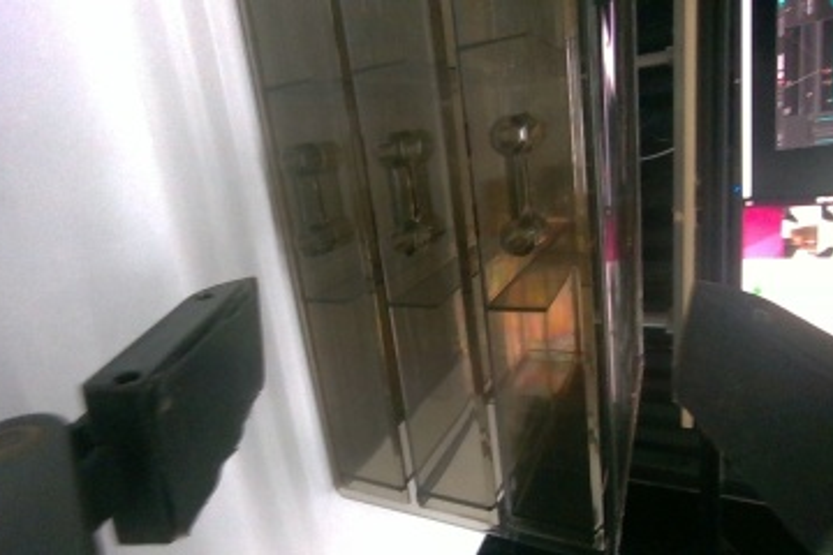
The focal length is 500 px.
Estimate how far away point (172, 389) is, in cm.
6.4
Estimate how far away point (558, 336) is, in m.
0.141
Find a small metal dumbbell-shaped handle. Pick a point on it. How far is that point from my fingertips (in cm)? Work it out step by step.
Where the fingertips would meet: at (457, 306), depth ≈ 11.2 cm
Small metal dumbbell-shaped handle: at (519, 130), depth ≈ 12.9 cm
Forward = object depth - fingertip depth = 12.9 - 11.2 = 1.7 cm
Right of the fingertips ≈ 1.7 cm
Down from the fingertips ≈ -4.4 cm
Total distance = √(forward² + right² + down²) = √(1.7² + 1.7² + (-4.4)²) = 5.0 cm
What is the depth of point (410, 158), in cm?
14.3
